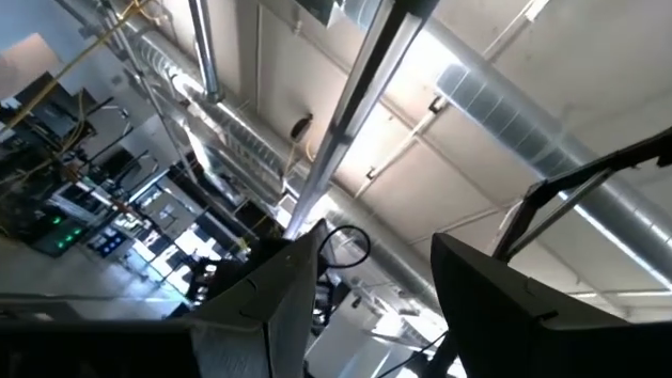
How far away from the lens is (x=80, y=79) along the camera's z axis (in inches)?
194.98

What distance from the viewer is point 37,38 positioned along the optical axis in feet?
16.14

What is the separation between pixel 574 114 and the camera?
207.3 centimetres

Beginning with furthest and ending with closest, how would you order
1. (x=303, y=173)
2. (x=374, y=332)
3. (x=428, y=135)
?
(x=374, y=332) → (x=303, y=173) → (x=428, y=135)

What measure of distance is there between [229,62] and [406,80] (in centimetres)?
237.5

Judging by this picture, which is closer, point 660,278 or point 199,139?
point 660,278

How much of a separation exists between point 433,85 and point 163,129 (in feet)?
15.08

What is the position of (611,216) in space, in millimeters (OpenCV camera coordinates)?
(1606, 159, 1978)

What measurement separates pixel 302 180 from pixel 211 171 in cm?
197.5

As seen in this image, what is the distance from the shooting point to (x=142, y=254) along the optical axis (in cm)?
477.4

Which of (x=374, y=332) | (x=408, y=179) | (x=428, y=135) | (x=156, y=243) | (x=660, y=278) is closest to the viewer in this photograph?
(x=660, y=278)

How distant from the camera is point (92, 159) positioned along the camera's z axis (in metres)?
4.41

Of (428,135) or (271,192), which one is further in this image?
(271,192)

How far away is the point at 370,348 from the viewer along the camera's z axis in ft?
17.77

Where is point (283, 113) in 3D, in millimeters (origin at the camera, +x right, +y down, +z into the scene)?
(-630, -906, 4189)

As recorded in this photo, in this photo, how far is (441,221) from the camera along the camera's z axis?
12.685 feet

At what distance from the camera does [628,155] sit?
74.7cm

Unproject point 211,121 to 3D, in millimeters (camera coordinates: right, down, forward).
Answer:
(-1737, -942, 4828)

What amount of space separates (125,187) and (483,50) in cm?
478.6

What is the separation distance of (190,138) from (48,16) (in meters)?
2.50

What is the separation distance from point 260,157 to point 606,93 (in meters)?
3.79

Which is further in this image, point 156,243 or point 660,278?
point 156,243

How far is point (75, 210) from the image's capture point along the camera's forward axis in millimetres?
4000
